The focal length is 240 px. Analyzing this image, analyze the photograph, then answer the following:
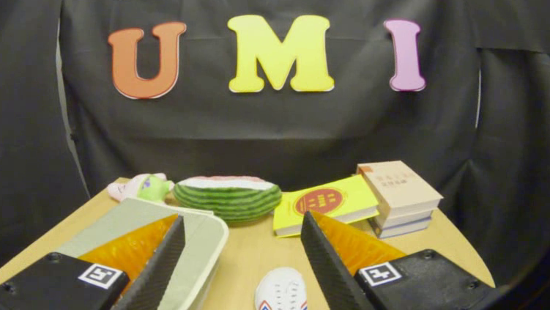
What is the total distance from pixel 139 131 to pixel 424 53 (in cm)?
112.7

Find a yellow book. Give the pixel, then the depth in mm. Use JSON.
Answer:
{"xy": [327, 205], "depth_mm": 601}

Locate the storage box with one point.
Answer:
[196,242]

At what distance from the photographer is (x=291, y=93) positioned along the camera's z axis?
2.403 feet

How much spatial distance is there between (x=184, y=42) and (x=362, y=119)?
26.64 inches

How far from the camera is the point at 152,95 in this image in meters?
0.73

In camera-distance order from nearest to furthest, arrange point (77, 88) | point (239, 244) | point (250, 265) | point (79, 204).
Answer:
point (250, 265) → point (239, 244) → point (77, 88) → point (79, 204)

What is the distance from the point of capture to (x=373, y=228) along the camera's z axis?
59.9 centimetres

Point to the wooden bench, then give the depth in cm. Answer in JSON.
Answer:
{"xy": [244, 253], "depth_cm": 53.7}

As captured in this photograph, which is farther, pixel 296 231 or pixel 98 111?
pixel 98 111

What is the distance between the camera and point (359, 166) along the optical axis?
2.318 ft

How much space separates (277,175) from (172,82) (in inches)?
20.70

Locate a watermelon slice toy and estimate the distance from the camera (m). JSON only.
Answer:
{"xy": [228, 198], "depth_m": 0.572}

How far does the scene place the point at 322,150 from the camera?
804 millimetres

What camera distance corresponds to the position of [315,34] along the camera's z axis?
66.1 centimetres

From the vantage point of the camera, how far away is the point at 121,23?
2.015 feet

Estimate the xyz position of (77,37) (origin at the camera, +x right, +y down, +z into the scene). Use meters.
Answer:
(-0.801, -0.525, 0.584)

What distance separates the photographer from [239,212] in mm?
582

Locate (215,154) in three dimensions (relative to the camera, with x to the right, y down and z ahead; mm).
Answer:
(-205, 0, 806)

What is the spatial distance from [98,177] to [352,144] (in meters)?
1.10

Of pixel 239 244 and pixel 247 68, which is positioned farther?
pixel 247 68
